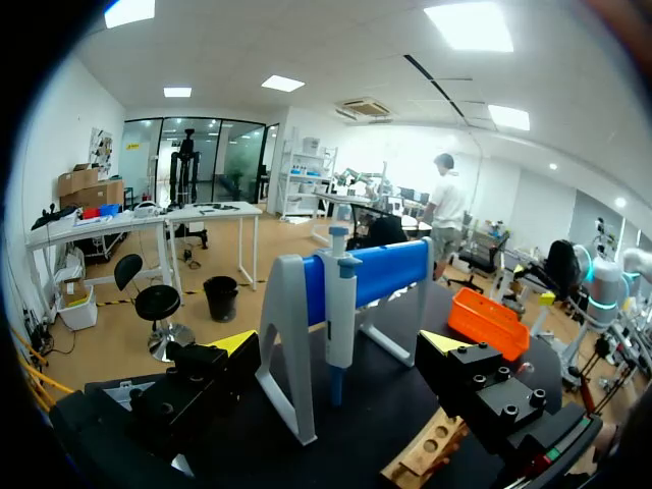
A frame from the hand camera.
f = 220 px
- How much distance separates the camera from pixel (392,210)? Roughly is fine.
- 233 centimeters
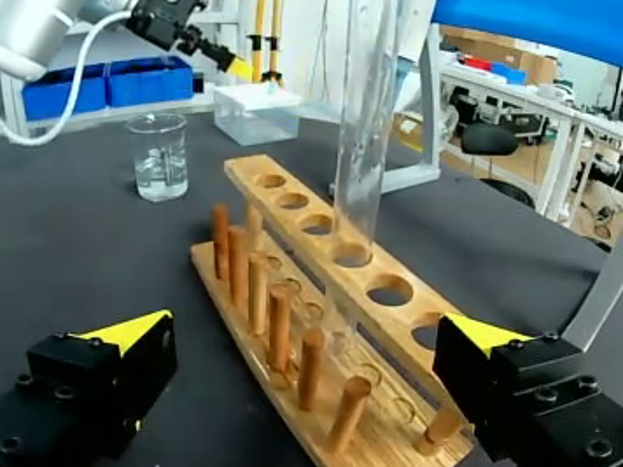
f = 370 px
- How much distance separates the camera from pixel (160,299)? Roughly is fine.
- 26 centimeters
